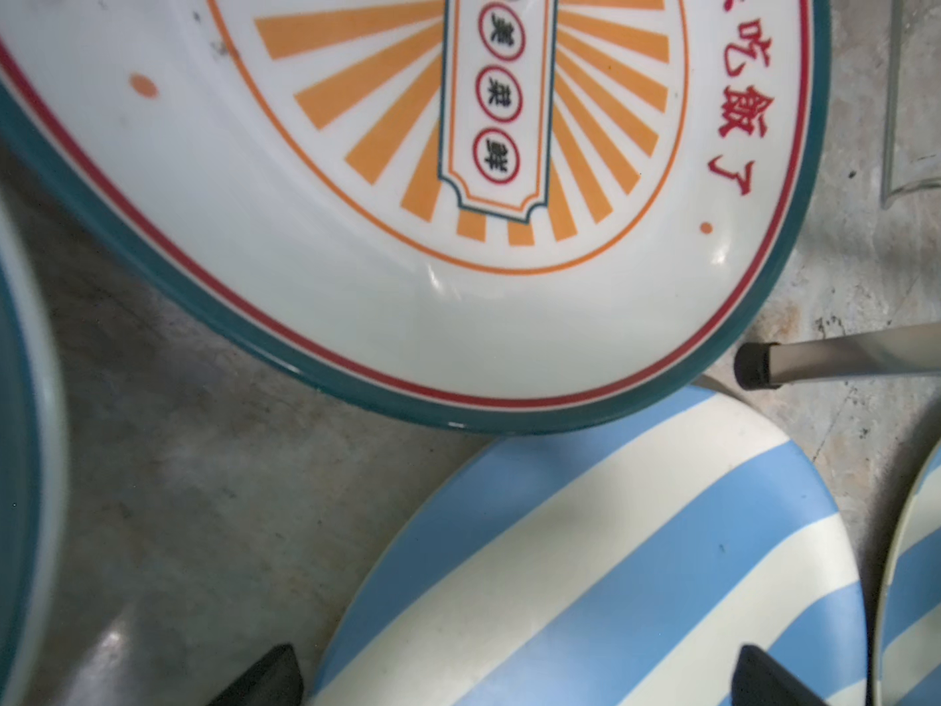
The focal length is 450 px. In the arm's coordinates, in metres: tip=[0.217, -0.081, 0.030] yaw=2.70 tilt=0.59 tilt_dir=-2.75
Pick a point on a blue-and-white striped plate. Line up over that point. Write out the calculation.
Blue-and-white striped plate: pixel (555, 612)
Spot straight below the gripper: (478, 619)
Offset right in the image ~ 0.024 m
Offset up in the image ~ -0.004 m
Image right, in the arm's axes = (cos(yaw), sin(yaw)) = (cos(2.70), sin(2.70)) = (-0.904, 0.427)
Image up, in the arm's axes = (-sin(yaw), cos(yaw)) = (-0.427, -0.904)
Move = offset right * image right + offset up * image up = 0.024 * (-0.904, 0.427) + (-0.004) * (-0.427, -0.904) = (-0.020, 0.014) m
Target = tip + move = (0.217, -0.081) + (-0.020, 0.014) = (0.197, -0.067) m
Distance to move = sqrt((-0.020)**2 + 0.014**2) = 0.024 m
Lined up to begin with (within 0.02 m)? 0.024 >= 0.02, so no
